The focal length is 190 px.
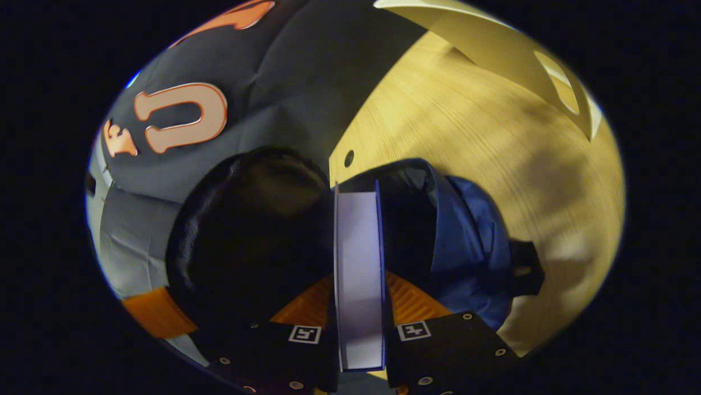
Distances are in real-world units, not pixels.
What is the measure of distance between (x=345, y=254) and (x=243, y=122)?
54.1cm

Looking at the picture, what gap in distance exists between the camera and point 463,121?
22.7cm

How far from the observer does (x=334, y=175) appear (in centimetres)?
69.9

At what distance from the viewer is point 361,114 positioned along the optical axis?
53.4 cm

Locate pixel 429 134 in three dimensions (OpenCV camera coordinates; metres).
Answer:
(0.145, -0.132, 0.295)

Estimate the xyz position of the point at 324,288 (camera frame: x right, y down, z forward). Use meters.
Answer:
(-0.020, 0.078, 0.121)

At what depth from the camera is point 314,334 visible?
63mm

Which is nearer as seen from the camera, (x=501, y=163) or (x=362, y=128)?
(x=501, y=163)

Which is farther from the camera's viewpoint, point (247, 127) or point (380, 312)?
point (247, 127)

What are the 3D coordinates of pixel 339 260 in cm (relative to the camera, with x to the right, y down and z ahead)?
(-0.9, 5.4, 12.9)

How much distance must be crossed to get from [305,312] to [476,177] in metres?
0.26

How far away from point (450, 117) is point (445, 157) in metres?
0.08

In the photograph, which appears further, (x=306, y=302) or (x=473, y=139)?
(x=473, y=139)

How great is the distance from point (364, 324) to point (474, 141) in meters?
0.29

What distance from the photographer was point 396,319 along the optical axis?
7.8cm

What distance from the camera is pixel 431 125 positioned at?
0.947ft

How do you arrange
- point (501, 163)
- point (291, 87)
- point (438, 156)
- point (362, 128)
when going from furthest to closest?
point (362, 128) > point (291, 87) > point (438, 156) > point (501, 163)

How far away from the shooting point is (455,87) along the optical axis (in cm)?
22.9

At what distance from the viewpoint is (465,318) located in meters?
0.06

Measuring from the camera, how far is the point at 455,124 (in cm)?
24.1

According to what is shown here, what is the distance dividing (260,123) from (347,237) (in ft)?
1.72

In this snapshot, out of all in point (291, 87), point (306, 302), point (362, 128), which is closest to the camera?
point (306, 302)
